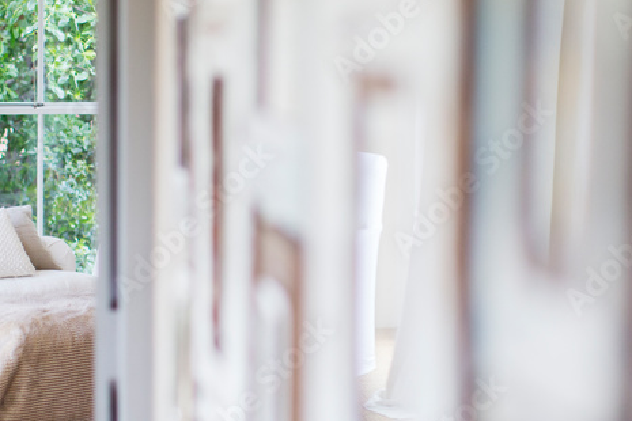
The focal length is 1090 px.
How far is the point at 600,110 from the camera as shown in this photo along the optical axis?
0.48m

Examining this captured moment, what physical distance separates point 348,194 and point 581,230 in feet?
0.76

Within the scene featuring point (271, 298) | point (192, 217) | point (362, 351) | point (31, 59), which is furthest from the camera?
point (31, 59)

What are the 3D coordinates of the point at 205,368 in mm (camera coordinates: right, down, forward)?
(-106, 153, 1050)

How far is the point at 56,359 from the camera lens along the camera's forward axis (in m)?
3.57

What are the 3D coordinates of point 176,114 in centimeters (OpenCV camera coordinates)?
(-14, -10, 112)

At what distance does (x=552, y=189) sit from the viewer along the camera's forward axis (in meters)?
0.49

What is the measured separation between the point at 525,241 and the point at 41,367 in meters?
3.23

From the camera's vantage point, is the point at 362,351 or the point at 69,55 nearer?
the point at 362,351

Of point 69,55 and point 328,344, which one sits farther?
point 69,55

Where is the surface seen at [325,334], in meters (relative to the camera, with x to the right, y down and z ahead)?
(0.01, 0.09, 0.76)

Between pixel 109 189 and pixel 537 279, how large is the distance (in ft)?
2.43

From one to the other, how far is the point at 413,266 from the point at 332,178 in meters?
0.15

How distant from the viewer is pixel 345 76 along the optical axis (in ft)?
2.21

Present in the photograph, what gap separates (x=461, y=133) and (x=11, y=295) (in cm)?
361

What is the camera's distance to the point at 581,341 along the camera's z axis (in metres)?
0.48

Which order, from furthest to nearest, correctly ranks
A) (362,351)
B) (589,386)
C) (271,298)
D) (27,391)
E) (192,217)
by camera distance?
(27,391) > (192,217) > (271,298) > (362,351) > (589,386)

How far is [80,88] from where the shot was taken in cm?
551

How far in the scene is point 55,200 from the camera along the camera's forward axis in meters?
5.56

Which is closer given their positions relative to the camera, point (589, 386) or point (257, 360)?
point (589, 386)

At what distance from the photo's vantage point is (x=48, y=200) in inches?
218

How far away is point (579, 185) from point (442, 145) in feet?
0.27

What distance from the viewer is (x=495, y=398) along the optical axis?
51cm
